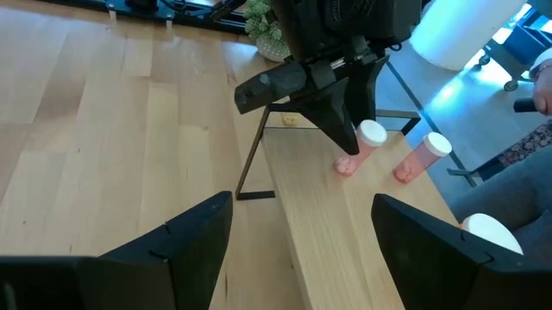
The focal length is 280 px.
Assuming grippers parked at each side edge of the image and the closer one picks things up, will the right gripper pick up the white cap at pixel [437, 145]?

yes

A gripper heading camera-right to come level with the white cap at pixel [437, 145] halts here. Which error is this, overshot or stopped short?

stopped short

